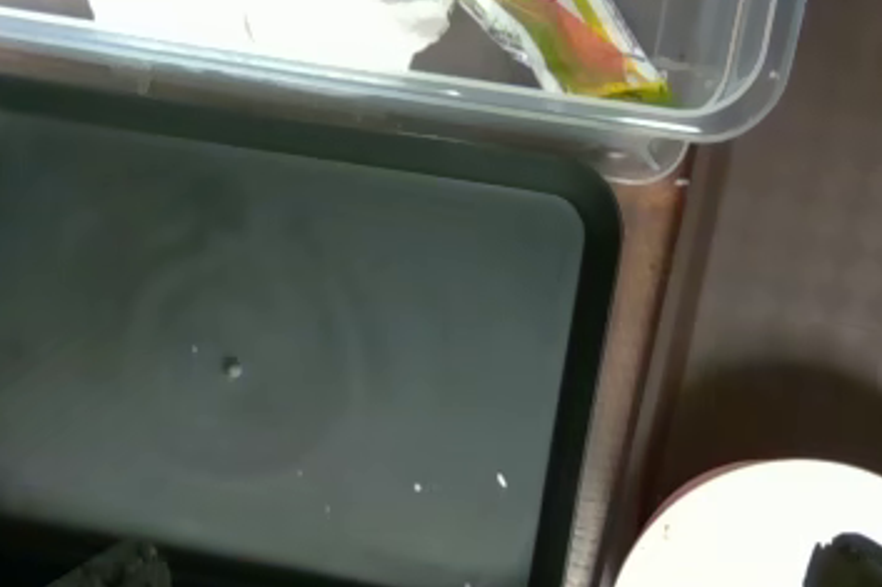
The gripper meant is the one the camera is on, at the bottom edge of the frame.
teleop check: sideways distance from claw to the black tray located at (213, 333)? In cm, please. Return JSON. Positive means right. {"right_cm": -10.2}
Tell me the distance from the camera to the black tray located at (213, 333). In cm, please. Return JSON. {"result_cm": 31.0}
